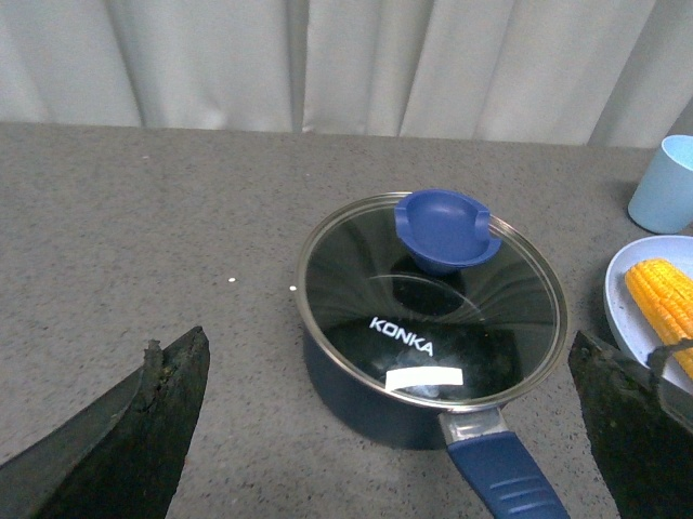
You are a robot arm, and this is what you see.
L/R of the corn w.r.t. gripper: Right
